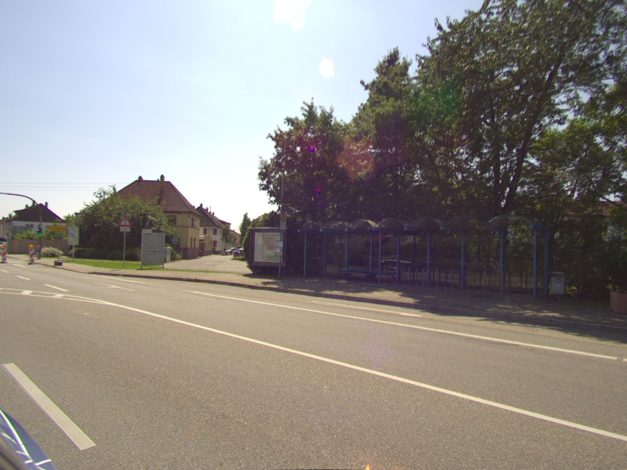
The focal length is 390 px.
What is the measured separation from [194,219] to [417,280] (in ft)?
170

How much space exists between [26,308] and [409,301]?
10.1m

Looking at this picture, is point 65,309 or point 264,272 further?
point 264,272

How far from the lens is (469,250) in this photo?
1702 centimetres

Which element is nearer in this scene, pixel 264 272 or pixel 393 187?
pixel 393 187

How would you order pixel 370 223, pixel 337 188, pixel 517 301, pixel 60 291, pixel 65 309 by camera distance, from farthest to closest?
pixel 337 188
pixel 370 223
pixel 60 291
pixel 517 301
pixel 65 309

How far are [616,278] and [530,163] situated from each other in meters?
4.87

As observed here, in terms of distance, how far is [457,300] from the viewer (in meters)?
12.0

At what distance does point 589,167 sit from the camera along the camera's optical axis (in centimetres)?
1235

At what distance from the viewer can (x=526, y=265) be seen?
586 inches

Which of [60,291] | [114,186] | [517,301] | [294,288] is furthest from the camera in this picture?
[114,186]

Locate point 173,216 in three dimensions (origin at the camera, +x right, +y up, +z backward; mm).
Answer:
(-20684, 2695, -58109)

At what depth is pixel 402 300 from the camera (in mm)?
12074

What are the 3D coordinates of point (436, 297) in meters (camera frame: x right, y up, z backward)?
(4.08, -2.02, -12.84)

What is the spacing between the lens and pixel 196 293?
1425cm

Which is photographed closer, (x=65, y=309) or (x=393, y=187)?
(x=65, y=309)

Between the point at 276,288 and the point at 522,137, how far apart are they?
10.2 metres

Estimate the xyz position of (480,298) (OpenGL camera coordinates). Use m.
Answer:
(5.46, -2.01, -12.65)

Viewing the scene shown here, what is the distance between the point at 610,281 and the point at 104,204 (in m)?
51.7

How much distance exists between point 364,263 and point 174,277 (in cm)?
995

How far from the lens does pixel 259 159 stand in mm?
21271

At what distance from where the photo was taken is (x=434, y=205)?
1650 centimetres

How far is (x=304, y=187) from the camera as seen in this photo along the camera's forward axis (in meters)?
19.5
